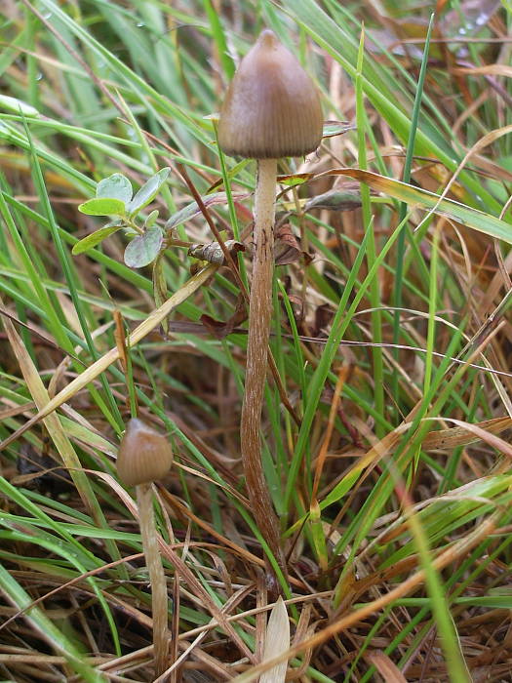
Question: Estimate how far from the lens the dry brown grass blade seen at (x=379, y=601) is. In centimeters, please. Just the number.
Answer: 14.0

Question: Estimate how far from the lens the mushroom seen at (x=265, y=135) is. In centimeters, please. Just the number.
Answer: 14.2

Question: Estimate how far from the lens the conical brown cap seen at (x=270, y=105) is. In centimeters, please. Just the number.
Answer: 14.1

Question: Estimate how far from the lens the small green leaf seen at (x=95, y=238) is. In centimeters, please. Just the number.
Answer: 16.7

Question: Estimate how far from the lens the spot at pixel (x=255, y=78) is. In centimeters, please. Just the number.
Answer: 14.3

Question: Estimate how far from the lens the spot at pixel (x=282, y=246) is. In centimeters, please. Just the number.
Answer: 17.7

